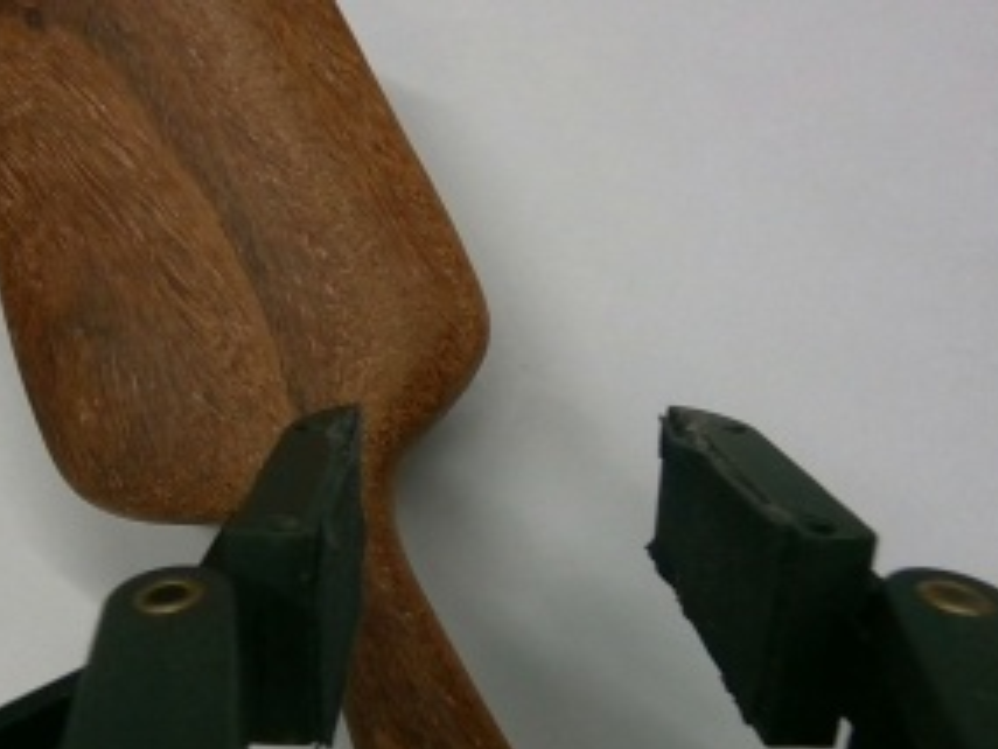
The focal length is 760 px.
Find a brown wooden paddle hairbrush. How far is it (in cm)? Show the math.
Position in the image: (239, 288)
Opposite edges: (65, 472), (478, 361)
Size in pixels = √((478 - 65)² + (472 - 361)²) = 428 px
Physical size ≈ 7.4 cm
Depth = focal length × physical size / size in pixels = 760 × 7.4 / 428 = 13.1 cm
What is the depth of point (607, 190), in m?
0.191
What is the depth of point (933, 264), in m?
0.176
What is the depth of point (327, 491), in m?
0.079
